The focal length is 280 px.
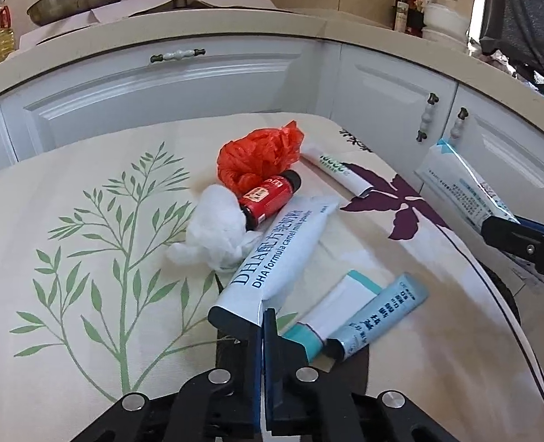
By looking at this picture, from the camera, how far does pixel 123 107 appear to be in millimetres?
493

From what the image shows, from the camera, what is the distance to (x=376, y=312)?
133 mm

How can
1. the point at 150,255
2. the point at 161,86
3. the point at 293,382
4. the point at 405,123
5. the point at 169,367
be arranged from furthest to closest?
the point at 405,123 → the point at 161,86 → the point at 150,255 → the point at 169,367 → the point at 293,382

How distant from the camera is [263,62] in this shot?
24.34 inches

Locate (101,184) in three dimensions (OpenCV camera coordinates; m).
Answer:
(-0.166, -0.040, 0.232)

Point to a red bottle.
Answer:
(269,201)

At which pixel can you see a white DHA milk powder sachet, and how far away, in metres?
[276, 250], 0.140 metres

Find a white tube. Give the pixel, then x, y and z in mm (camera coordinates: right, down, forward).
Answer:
(339, 169), at (62, -48, 248)

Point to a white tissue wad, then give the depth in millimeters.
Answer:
(213, 230), 146 millimeters

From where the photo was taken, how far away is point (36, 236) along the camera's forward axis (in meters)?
0.173

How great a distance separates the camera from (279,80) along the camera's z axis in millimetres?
675

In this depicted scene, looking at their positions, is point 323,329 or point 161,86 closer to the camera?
point 323,329

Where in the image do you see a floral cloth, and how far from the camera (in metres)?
[33,266], 0.149 metres

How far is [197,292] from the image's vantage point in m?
0.151

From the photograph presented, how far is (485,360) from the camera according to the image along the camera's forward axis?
12.0cm

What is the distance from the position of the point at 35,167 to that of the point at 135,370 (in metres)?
0.335

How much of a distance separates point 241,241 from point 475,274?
7.42 inches

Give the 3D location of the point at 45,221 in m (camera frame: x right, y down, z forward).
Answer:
(-0.204, -0.006, 0.188)

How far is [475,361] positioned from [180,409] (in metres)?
0.170

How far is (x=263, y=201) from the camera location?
18.6cm

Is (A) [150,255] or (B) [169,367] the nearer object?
(B) [169,367]

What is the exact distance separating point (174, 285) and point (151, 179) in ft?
0.423

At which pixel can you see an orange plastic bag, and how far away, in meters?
(258, 156), 0.207 meters
